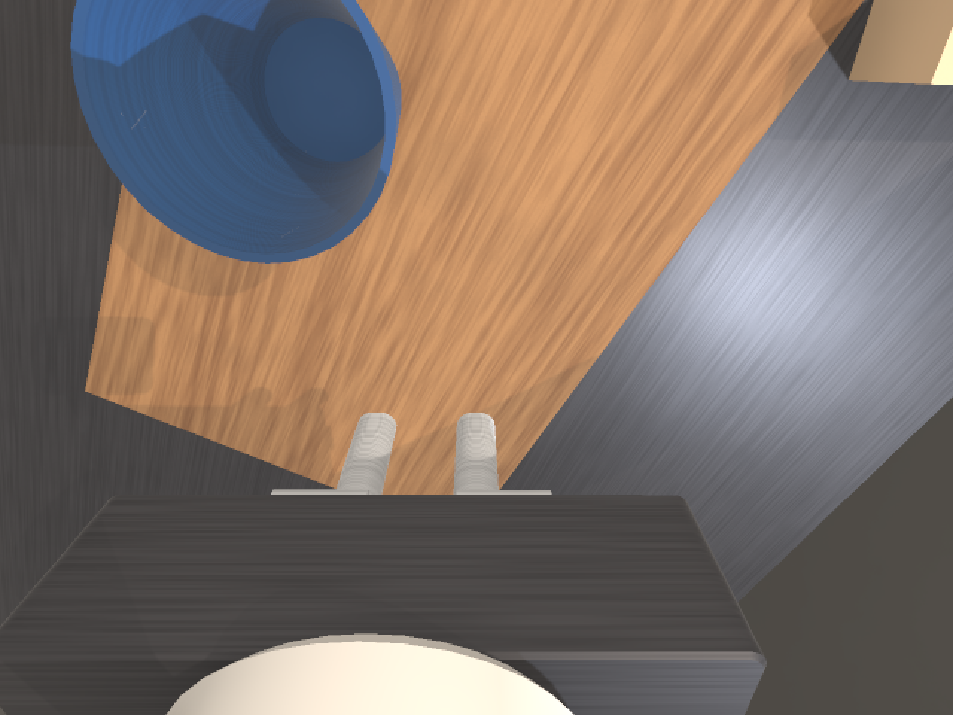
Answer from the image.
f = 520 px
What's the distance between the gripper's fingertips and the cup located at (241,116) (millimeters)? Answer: Approximately 148 mm.
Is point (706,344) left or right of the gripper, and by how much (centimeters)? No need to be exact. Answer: Right by 14 cm.
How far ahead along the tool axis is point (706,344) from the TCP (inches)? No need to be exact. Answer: Approximately 5 in.
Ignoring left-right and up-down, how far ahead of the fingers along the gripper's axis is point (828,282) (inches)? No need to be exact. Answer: Approximately 5 in.
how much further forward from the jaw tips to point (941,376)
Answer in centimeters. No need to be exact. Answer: Approximately 12 cm.
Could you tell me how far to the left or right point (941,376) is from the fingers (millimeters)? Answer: Right by 270 mm.
